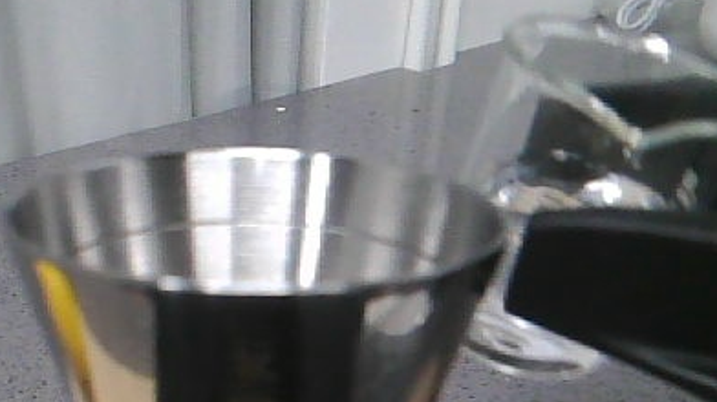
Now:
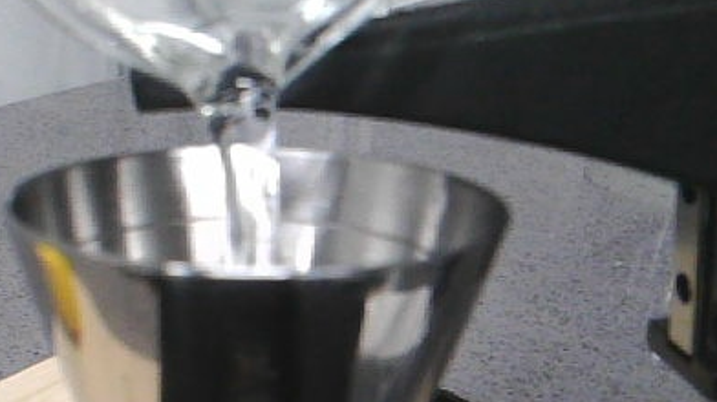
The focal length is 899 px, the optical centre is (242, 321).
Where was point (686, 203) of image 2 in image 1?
moved
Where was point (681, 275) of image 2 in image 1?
moved
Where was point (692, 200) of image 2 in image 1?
moved
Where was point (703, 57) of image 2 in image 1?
moved
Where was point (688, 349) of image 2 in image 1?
moved
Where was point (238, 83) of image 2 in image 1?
moved
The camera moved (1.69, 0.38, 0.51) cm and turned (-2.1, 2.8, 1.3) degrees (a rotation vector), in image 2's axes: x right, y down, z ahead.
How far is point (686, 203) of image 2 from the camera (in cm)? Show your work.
Match in image 1: it moved, so can't triangulate
Estimated depth ≈ 12.4 cm
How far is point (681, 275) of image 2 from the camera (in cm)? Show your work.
Match in image 1: it moved, so can't triangulate
Estimated depth ≈ 12.9 cm
